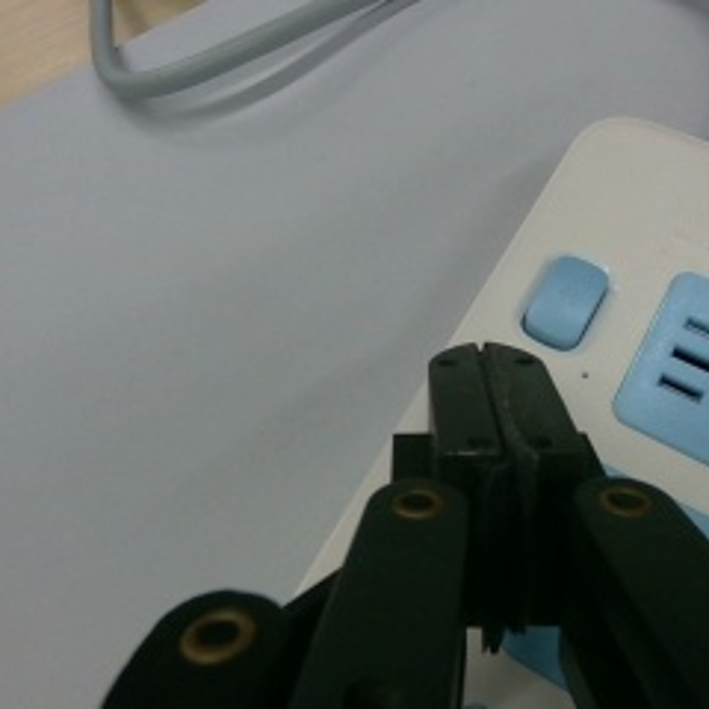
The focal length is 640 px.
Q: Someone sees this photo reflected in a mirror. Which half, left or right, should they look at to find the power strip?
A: left
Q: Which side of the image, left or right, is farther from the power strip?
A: left
